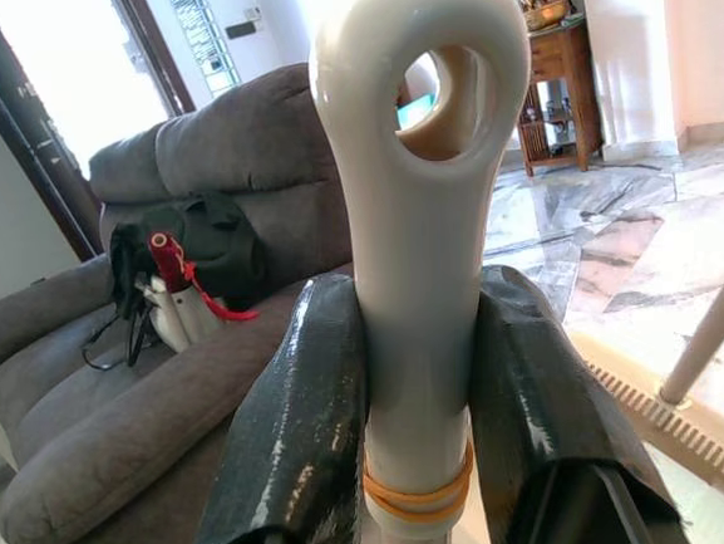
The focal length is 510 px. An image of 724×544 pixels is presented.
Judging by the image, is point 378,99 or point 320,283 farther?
point 320,283

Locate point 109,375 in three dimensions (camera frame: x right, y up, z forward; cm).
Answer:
(-49.5, -20.2, 101.0)

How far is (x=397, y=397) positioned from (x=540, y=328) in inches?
1.06

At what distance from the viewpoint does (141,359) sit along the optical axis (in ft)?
3.33

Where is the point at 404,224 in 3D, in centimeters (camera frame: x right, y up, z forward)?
(0.6, 0.7, 7.0)

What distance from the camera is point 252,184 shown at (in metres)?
0.94

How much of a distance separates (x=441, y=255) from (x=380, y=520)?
2.51 inches

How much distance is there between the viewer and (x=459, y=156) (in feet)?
0.22

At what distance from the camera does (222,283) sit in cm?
85.0

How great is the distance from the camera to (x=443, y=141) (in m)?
0.07

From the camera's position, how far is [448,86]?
0.229 ft

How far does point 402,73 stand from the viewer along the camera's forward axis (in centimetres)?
6.3

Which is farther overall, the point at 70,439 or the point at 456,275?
the point at 70,439

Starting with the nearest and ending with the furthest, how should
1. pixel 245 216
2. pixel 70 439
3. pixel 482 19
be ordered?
pixel 482 19, pixel 70 439, pixel 245 216

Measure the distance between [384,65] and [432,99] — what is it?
1.4 cm

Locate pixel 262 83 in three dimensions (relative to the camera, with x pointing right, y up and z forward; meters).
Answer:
(-0.173, 0.328, 0.890)

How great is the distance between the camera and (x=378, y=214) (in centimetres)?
7.1

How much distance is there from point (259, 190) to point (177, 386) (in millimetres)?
370

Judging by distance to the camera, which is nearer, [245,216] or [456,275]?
[456,275]

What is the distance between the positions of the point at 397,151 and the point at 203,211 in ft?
3.15

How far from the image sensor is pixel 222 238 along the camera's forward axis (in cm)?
88.5

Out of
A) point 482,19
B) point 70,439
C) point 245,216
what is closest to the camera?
point 482,19

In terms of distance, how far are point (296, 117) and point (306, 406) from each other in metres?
0.83
